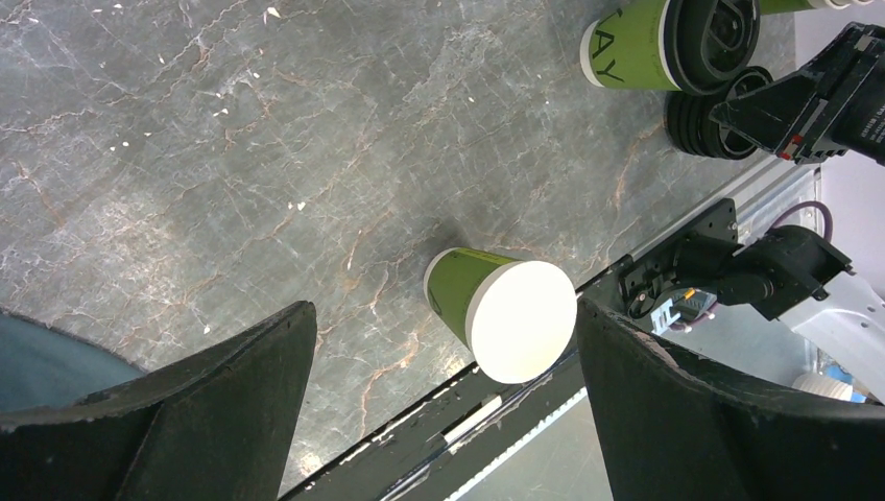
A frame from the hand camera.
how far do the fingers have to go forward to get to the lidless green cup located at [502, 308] That'd be 3.2 in.
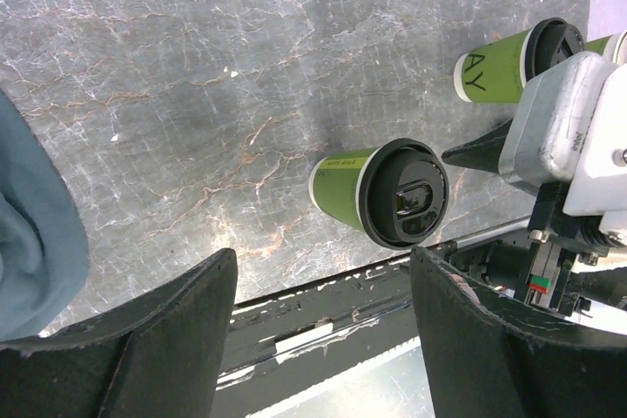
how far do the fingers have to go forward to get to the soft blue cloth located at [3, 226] That'd be 2.2 in.
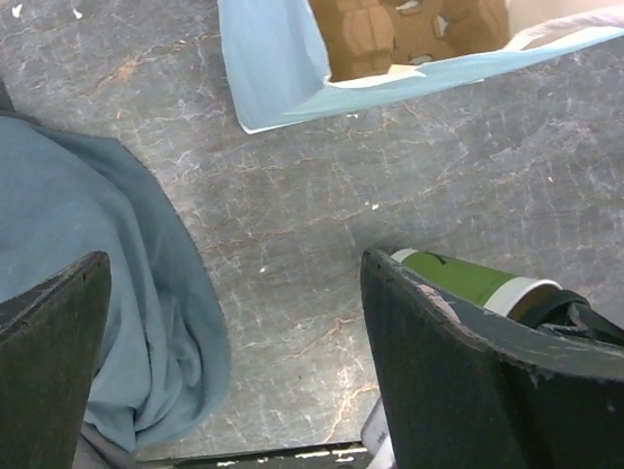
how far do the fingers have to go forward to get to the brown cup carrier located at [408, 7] That'd be 11.9 in.
